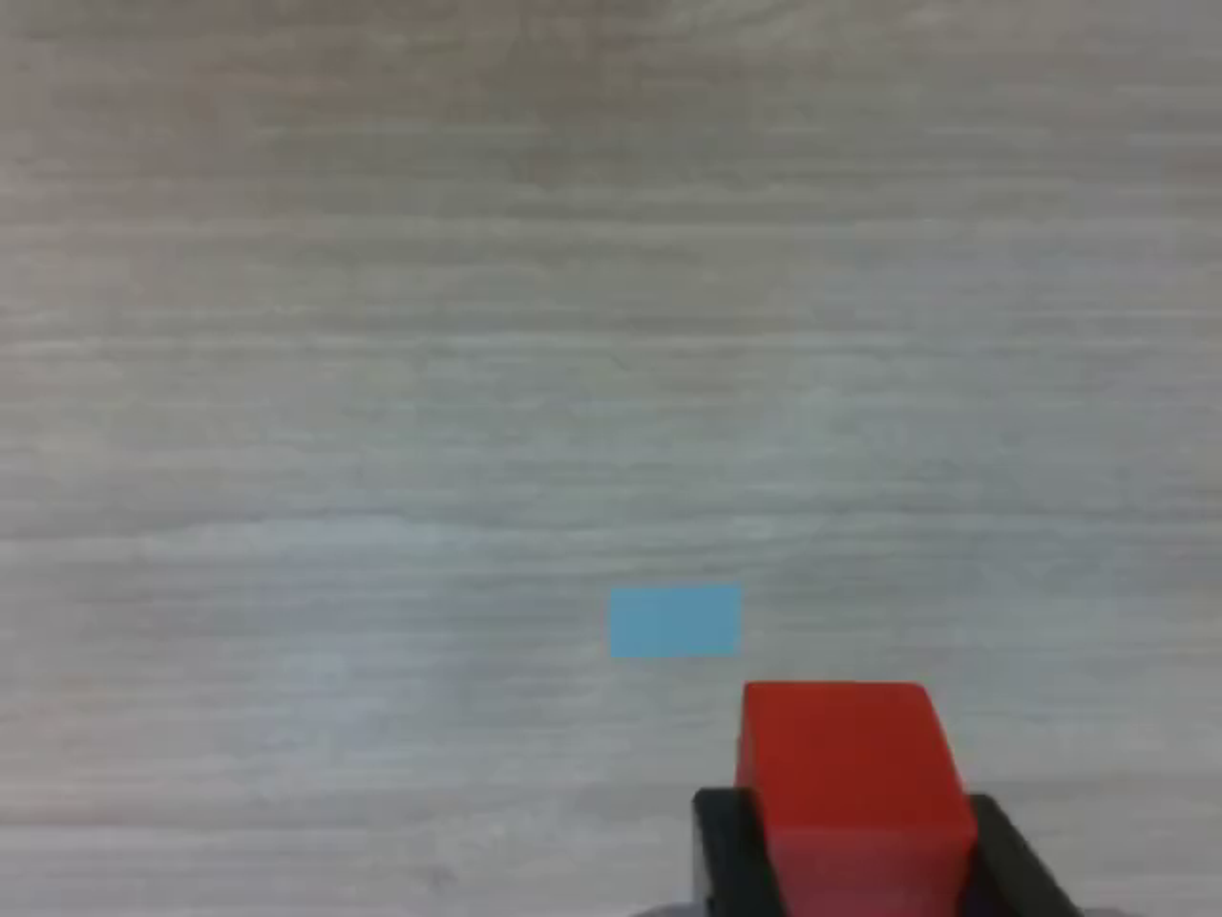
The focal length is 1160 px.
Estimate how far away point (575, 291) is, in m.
0.203
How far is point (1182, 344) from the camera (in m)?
0.214
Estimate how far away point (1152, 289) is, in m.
0.207
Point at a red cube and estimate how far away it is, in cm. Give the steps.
Pixel: (846, 763)
Endpoints: (757, 799), (967, 799)
Span in pixels = 967 - 757 = 210 px
Physical span ≈ 2.5 cm
Distance from the camera = focal length × physical span / span in pixels = 1160 × 2.5 / 210 = 13.8 cm
